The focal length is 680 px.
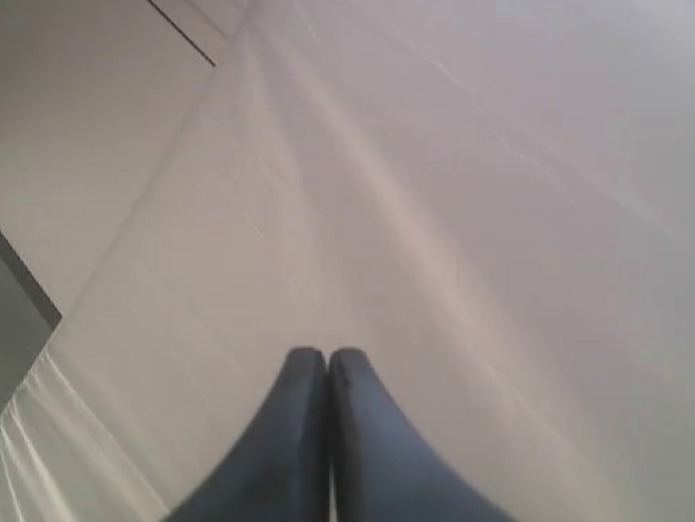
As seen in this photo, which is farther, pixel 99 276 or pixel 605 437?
pixel 99 276

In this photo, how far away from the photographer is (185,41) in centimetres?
108.4

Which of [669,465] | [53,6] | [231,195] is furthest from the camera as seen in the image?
[53,6]

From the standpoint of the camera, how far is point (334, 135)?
2.950 feet

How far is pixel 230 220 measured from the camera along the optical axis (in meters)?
0.978

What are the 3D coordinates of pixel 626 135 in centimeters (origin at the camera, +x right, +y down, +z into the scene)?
(29.8, -13.5, 74.5)

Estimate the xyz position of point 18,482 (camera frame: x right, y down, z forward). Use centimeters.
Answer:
(-55.3, 37.0, 117.2)

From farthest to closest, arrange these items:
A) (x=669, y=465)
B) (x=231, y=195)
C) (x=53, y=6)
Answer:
(x=53, y=6)
(x=231, y=195)
(x=669, y=465)

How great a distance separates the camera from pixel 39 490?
3.774ft

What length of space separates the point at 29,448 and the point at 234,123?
0.661 meters

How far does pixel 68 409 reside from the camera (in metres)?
1.123

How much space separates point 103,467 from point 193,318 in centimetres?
29.4

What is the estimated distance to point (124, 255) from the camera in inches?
42.14

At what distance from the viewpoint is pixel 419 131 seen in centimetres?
84.9

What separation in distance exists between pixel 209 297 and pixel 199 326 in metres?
0.046

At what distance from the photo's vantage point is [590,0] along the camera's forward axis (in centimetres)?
75.9

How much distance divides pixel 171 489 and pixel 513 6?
811mm

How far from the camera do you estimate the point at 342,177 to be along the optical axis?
895 mm

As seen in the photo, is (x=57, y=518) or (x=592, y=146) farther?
(x=57, y=518)

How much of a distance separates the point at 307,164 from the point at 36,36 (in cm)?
69.6

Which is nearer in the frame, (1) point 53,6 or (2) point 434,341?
(2) point 434,341

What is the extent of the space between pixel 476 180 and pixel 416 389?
0.265 meters

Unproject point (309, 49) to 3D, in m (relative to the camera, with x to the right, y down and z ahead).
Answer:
(-0.052, -0.289, 0.918)
